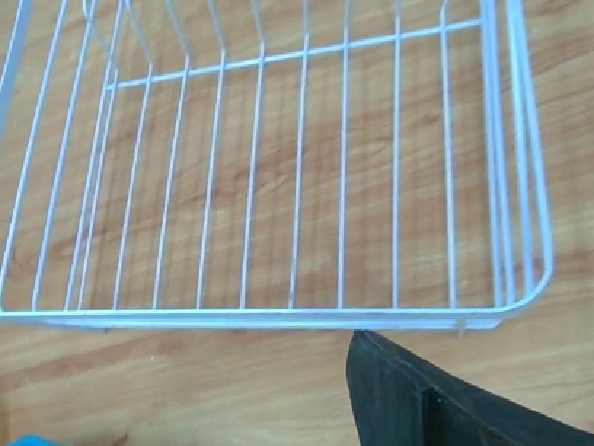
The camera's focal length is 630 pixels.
The estimated depth of the surface at (299, 413) from the camera is 36.9 cm.
The surface at (249, 60) sits 48.5 cm from the camera.
The depth of the surface at (452, 131) is 41.7 cm.
Between the surface at (249, 60) and the surface at (452, 131), the distance is 16.3 cm.
